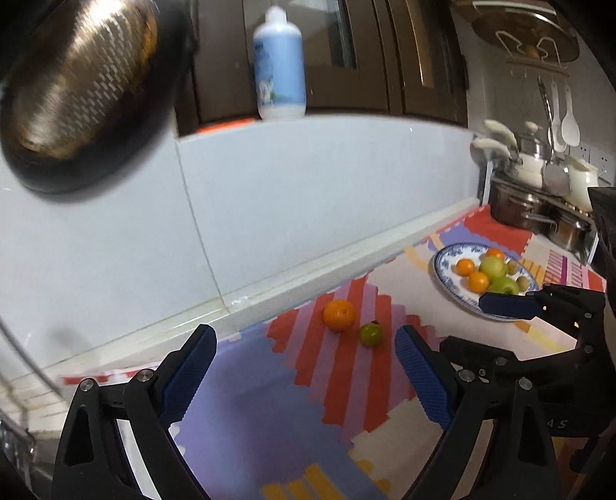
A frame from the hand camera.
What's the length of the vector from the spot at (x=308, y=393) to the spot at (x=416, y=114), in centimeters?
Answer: 53.8 centimeters.
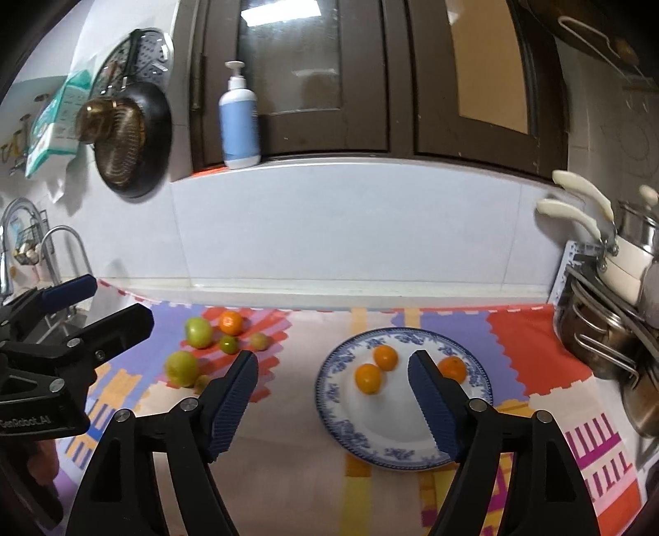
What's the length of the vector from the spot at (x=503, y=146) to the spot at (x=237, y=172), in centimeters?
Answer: 45.9 centimeters.
